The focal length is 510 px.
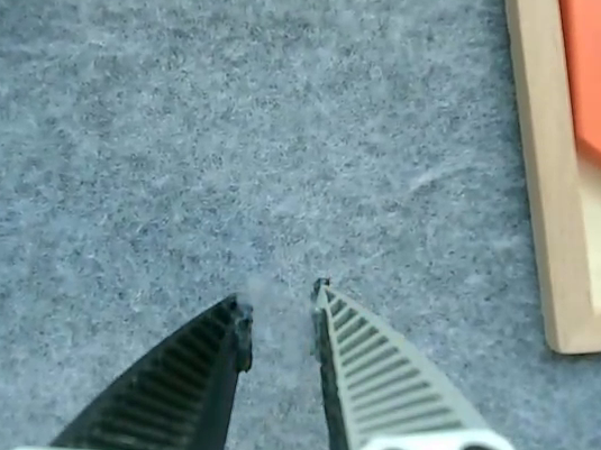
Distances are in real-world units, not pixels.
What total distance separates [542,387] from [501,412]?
1.3cm

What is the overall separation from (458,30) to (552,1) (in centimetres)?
2.3

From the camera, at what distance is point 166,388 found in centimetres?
9.4

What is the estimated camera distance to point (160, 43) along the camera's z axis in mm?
148

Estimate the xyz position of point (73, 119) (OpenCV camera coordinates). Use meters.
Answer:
(-0.068, -0.032, 0.151)

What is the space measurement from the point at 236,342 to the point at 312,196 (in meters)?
0.05

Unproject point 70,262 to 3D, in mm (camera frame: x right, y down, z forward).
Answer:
(-70, 11, 152)

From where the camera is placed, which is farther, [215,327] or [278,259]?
[278,259]

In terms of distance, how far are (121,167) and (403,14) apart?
9.2cm

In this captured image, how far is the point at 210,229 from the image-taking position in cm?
14.9

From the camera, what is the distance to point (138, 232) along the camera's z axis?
5.92 inches

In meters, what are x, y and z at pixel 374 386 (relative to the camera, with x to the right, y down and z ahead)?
(0.014, 0.030, 0.093)

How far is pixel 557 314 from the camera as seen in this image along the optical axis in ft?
0.44

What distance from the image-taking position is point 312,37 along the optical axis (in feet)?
0.47

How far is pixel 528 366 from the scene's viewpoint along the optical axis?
14.3 cm

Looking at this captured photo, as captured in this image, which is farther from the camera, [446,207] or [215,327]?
[446,207]

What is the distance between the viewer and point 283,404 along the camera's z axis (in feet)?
0.49

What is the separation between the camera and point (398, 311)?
0.14m

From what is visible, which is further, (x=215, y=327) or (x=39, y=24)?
(x=39, y=24)

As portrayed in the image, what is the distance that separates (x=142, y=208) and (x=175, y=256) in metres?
0.02
